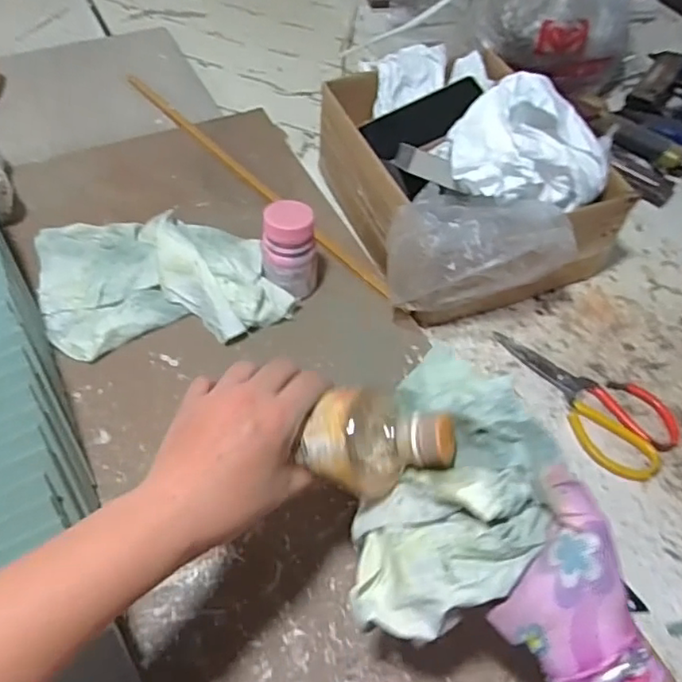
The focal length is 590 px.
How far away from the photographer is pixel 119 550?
0.876 feet

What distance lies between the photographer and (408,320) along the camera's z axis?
64.8cm

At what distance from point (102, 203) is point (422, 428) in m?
0.57

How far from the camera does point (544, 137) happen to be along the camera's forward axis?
0.62m

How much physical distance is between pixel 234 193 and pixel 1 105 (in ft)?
1.29

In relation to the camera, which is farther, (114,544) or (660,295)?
(660,295)

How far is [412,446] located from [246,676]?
0.23m

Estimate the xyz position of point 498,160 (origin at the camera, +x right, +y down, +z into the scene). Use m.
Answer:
(0.154, -0.177, 0.576)

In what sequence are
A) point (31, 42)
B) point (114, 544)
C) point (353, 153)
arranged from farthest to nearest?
1. point (31, 42)
2. point (353, 153)
3. point (114, 544)

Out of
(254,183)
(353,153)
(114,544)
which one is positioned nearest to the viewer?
(114,544)

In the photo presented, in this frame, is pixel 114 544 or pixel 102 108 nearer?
pixel 114 544

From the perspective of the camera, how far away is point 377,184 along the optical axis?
651mm

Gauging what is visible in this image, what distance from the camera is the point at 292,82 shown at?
0.94 m

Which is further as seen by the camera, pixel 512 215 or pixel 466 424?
pixel 512 215

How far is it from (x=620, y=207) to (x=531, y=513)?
0.41 m

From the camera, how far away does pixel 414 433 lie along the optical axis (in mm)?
350

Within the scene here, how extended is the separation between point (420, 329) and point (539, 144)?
0.23 m

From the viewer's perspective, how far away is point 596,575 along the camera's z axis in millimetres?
326

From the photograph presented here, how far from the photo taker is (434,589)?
0.34 meters

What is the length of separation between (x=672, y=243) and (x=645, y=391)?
10.09 inches

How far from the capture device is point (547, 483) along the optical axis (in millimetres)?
346

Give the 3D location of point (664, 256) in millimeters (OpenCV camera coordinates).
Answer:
(410, -107, 744)

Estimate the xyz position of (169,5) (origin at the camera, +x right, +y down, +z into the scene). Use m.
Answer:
(-0.313, -0.613, 1.074)
